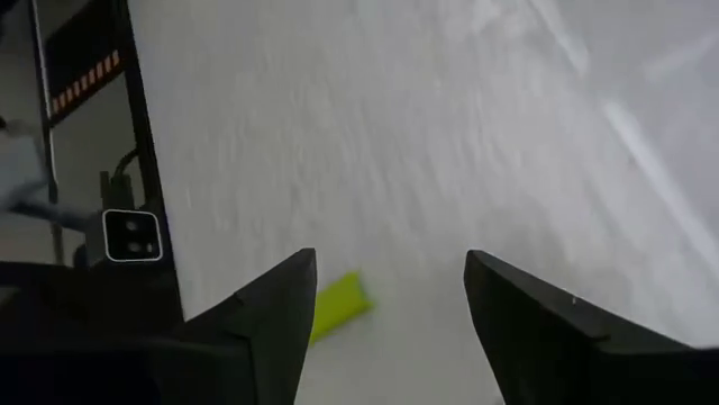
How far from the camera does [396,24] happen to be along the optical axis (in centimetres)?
25.5

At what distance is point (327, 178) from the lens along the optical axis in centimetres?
26.0

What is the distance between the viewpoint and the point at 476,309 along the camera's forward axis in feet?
0.341

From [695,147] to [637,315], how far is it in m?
0.087

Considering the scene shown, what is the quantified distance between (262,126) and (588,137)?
22.5 centimetres

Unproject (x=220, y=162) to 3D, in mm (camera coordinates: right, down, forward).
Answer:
(-117, -34, 304)

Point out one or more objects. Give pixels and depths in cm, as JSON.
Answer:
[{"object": "lime green block", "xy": [338, 304], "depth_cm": 23.2}]

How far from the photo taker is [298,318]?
8.3 cm

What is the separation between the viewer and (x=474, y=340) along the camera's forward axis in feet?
0.678

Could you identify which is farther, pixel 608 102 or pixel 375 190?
pixel 375 190

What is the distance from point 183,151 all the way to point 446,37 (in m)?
0.239

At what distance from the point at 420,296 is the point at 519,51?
0.160m

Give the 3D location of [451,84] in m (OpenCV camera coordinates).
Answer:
(0.058, -0.076, 0.232)

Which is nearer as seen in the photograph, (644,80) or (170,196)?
(644,80)

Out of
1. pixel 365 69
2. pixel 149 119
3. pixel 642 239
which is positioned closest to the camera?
pixel 642 239

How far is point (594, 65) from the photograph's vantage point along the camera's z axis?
200 mm

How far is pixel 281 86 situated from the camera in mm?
289

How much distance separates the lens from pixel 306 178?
0.878 feet
